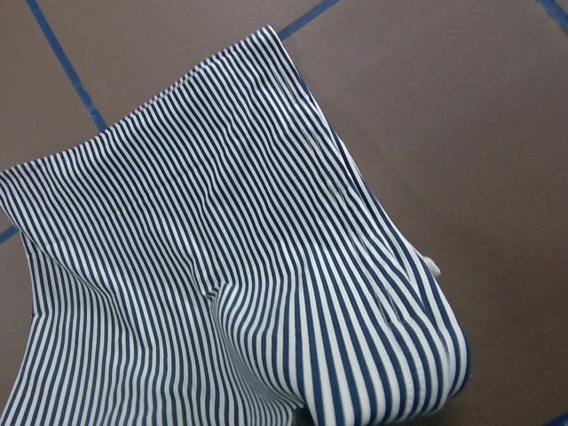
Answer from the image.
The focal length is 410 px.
[INFO] pixel column 230, row 398 vs pixel column 313, row 104 nearer: Pixel column 230, row 398
[INFO] pixel column 26, row 79 depth value: 446 millimetres
[INFO] pixel column 466, row 262 distance from lens: 332 millimetres
[INFO] camera-to-pixel column 348, row 201 distance: 349 millimetres
[INFO] pixel column 211, row 365 z distance from camera: 329 millimetres
[INFO] camera-to-pixel column 254, row 271 distance: 342 millimetres
[INFO] pixel column 26, row 79 to pixel column 466, row 262 straight line: 481 millimetres
